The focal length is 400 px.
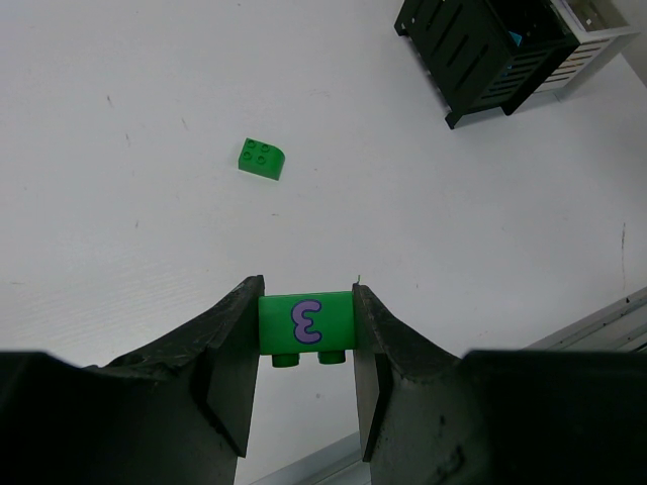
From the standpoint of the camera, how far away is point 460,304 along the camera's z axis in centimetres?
44.9

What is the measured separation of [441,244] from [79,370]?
0.466 metres

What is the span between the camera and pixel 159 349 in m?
0.080

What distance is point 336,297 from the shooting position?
0.132 m

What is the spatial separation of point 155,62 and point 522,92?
0.472 m

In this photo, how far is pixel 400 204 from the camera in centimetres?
47.8

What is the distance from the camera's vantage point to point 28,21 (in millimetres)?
461

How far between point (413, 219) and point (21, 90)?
462 millimetres

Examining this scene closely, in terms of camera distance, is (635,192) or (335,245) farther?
(635,192)

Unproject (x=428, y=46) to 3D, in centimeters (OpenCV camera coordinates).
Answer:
(13.9, -26.6, 52.5)

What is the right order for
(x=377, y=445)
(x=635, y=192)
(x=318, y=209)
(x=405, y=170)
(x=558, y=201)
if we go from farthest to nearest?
(x=635, y=192) > (x=558, y=201) > (x=405, y=170) > (x=318, y=209) > (x=377, y=445)

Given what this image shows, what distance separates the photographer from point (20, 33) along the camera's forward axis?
1.487ft

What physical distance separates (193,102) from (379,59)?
0.863 feet

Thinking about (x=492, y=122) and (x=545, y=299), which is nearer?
(x=545, y=299)

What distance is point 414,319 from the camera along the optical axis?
0.432m

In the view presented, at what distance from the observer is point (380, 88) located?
533 mm

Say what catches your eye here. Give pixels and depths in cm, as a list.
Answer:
- table [122,254]: 39.3 cm
- loose green brick [261,158]: 43.9 cm

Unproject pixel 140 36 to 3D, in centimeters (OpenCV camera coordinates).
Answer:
(-22.6, -25.9, 48.4)
